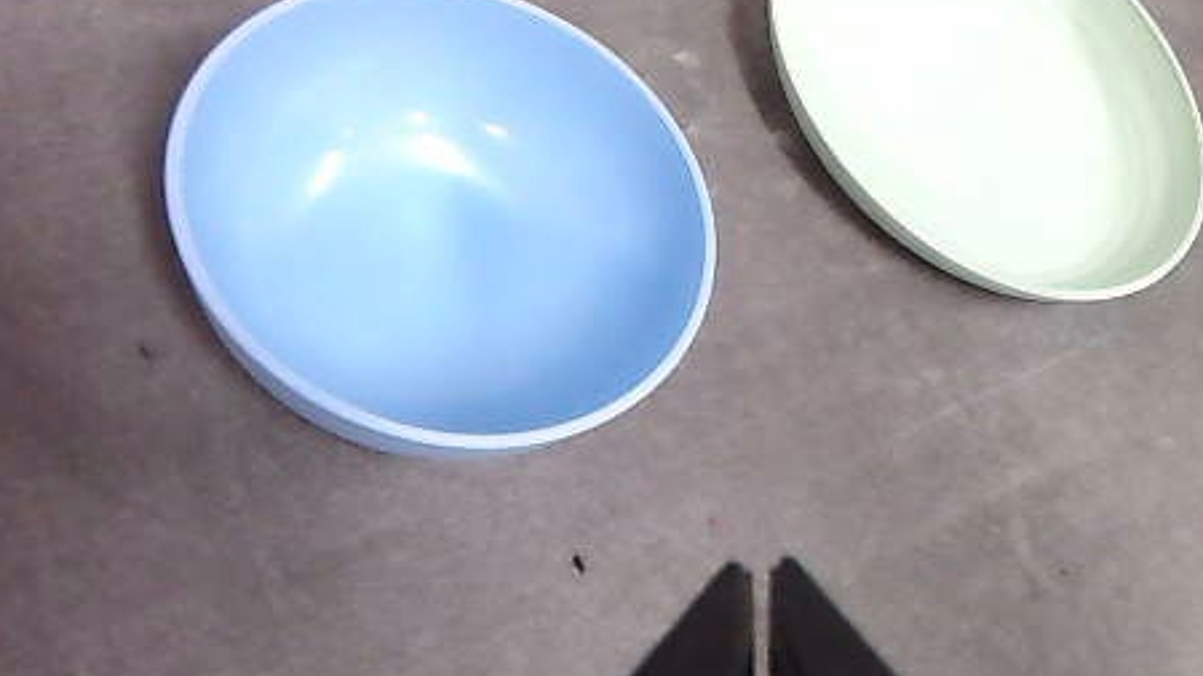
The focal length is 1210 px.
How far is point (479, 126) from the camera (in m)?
0.360
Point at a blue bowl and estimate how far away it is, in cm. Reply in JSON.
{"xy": [442, 217], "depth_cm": 35.4}
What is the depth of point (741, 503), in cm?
36.8
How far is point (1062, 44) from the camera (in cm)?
52.9
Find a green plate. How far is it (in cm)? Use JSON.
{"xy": [990, 92], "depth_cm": 49.8}
